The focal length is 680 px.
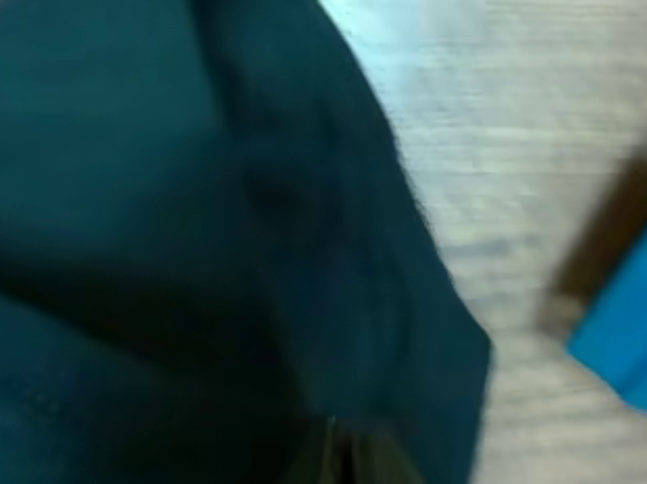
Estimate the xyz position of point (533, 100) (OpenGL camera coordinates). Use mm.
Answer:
(65, 43, -203)

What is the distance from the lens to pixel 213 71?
0.196 metres

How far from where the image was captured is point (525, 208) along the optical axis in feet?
0.678

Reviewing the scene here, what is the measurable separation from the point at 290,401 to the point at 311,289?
1.35 inches

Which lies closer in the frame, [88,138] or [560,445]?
[88,138]

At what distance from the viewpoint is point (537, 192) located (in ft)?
0.676

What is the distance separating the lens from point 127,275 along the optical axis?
20.1 cm

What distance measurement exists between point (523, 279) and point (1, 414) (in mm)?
160

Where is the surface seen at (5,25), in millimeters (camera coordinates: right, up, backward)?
(-90, 62, -191)

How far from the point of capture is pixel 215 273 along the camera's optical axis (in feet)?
0.661

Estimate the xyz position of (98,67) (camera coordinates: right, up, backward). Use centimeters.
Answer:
(-6.4, 5.0, -19.3)

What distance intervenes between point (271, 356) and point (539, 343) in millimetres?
84

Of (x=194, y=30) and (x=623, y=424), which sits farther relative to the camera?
(x=623, y=424)

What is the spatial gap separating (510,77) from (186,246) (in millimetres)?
110

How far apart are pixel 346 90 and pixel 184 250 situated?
6.7 cm

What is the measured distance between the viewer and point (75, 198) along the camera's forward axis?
197 mm

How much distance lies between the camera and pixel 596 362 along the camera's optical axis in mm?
176

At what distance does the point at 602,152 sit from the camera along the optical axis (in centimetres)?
20.6

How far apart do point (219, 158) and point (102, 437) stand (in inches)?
3.48

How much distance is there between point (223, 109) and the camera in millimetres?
197
